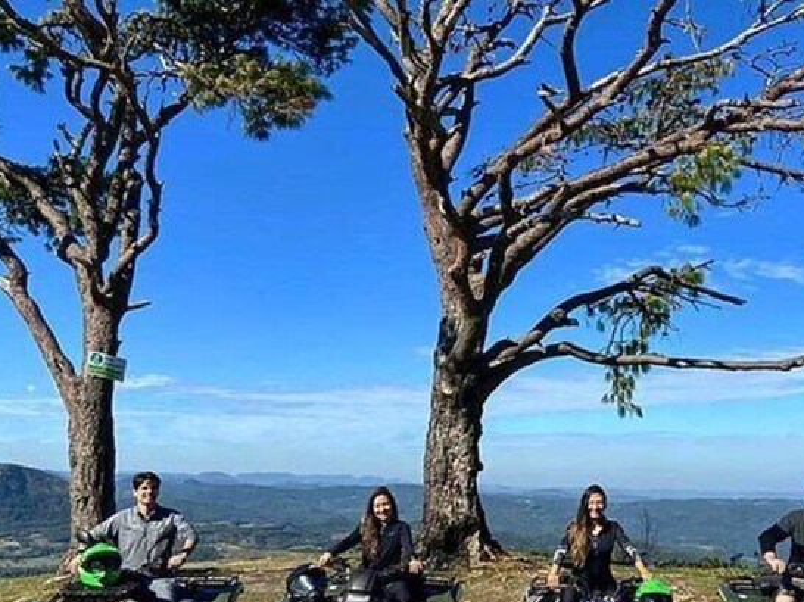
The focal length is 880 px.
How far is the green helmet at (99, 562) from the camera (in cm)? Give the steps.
Endpoints: (99, 542), (99, 589)
Physical size ≈ 31.4 cm
Size in the image = 589 - 542 = 47 px
Depth = focal length · physical size / size in the image = 880 · 31.4 / 47 = 587.9 cm
